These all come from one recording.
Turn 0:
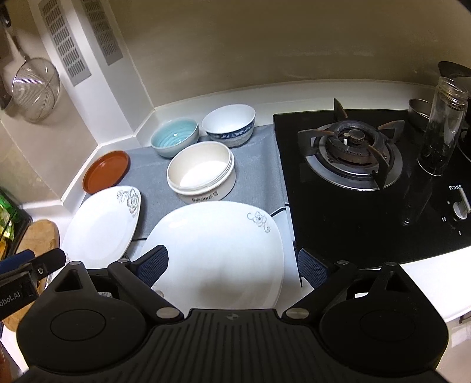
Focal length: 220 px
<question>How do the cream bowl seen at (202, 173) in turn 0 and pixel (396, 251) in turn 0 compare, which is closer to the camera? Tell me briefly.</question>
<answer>Should be pixel (396, 251) in turn 0.</answer>
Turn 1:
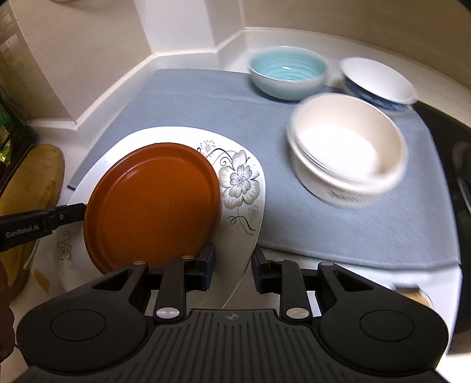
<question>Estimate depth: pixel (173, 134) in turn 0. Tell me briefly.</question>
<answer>Its depth is about 51.5 cm.</answer>
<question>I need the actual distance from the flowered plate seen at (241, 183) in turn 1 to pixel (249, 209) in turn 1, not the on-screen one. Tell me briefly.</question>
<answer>~2.2 cm</answer>
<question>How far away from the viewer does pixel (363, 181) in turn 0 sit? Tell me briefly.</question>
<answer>Approximately 31.7 cm.</answer>
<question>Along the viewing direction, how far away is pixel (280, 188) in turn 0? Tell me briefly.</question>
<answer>Roughly 32.2 cm.</answer>
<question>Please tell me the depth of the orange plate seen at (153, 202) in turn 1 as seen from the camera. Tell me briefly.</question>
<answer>Maybe 16.9 cm.</answer>
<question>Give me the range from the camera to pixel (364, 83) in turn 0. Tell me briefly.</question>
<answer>Close to 47.8 cm.</answer>
